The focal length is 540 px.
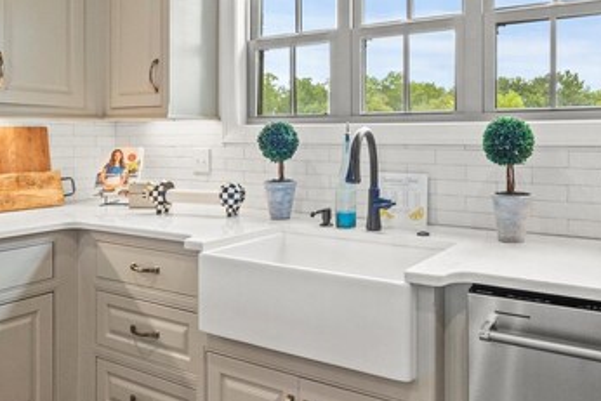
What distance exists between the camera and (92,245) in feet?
7.89

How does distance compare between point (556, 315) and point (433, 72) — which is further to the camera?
point (433, 72)

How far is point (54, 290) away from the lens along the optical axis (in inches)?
94.8

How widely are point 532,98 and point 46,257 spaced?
80.2 inches

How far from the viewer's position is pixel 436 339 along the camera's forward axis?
1.43 metres

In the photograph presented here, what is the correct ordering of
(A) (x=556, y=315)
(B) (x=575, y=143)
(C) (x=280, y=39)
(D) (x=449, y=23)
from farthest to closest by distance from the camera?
(C) (x=280, y=39) > (D) (x=449, y=23) > (B) (x=575, y=143) > (A) (x=556, y=315)

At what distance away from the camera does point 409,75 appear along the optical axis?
2231mm

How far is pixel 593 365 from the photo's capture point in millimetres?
1216

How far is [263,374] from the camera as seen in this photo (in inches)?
69.1

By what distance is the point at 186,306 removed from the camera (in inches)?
82.6

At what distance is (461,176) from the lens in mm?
2019

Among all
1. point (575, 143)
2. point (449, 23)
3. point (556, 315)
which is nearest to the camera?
point (556, 315)

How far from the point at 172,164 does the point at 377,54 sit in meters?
1.26

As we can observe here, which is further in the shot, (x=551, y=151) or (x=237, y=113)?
(x=237, y=113)

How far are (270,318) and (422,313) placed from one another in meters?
0.47

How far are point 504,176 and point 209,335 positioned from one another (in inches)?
46.1

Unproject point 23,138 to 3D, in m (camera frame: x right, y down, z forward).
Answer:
(-1.35, -0.32, 2.83)

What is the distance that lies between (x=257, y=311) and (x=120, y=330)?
2.96 feet

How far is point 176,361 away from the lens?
7.10 ft

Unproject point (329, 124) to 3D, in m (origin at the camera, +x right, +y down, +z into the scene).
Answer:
(0.14, -0.35, 2.42)

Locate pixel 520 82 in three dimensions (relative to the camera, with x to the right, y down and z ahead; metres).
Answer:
(0.84, -0.45, 1.95)

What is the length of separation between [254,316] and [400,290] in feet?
1.65
